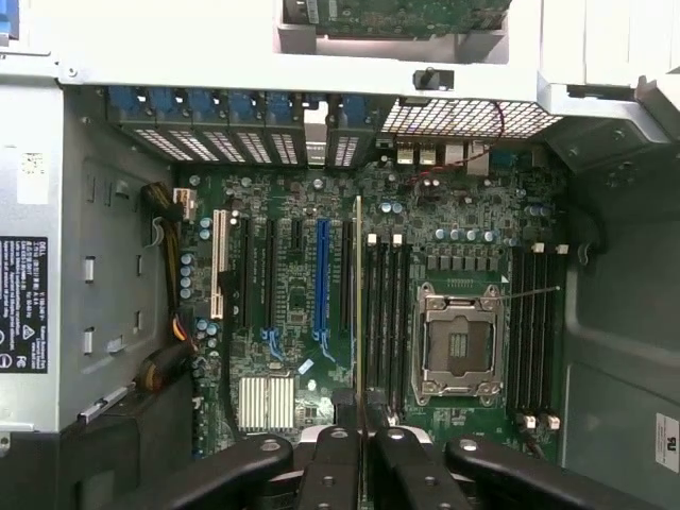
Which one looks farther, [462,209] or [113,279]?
[462,209]

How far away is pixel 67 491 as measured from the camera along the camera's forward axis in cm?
20.0

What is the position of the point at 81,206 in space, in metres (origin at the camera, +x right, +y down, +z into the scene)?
(-0.131, -0.027, 0.211)

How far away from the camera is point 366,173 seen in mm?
347

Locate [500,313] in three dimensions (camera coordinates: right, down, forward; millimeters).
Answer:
(136, 45, 351)

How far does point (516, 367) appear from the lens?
353mm

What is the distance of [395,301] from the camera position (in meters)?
0.347

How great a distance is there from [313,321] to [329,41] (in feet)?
0.769

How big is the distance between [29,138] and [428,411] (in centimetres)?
32.8

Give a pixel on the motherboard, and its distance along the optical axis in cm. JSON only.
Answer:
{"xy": [287, 319], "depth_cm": 34.5}

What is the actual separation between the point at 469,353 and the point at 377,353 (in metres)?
0.077

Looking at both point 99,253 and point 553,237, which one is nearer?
point 99,253

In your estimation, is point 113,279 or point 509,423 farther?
point 509,423

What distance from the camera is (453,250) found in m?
0.349

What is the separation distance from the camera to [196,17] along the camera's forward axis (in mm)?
353

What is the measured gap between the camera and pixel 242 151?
29.5cm

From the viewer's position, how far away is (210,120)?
0.761 ft

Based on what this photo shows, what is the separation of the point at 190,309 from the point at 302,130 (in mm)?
179
